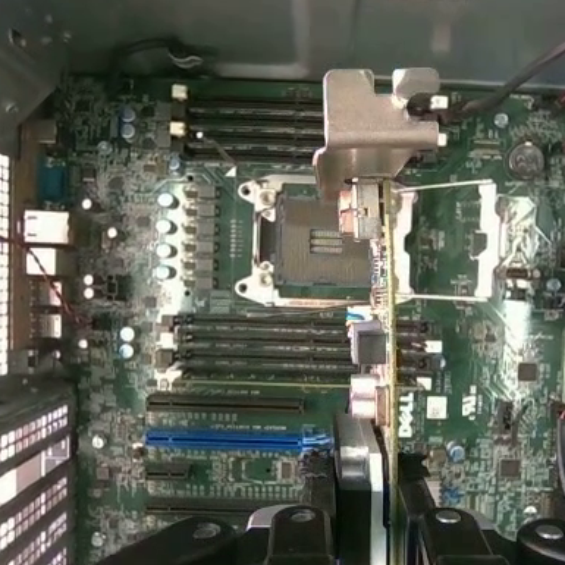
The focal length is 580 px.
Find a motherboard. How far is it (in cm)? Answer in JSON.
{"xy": [223, 297], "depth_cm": 33.3}
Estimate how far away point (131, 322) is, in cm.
33.3
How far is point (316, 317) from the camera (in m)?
0.33
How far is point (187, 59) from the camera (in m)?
0.31
